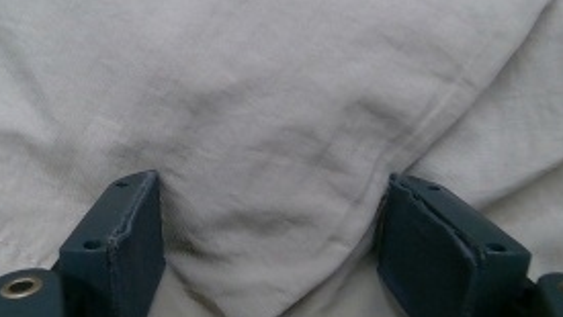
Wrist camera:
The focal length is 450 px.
What's the 3D distance the surface at 469,215 to the cloth at pixel 213,70 in millimeters? A rough figure will do. Digits only.
63
How far does the surface at 46,9 lie from the point of view of this shot in millimeters? A rough figure will do. Digits only.
118
What depth does the camera see the surface at 244,11 at in millimeters? A rough figure will do. Digits only.
113
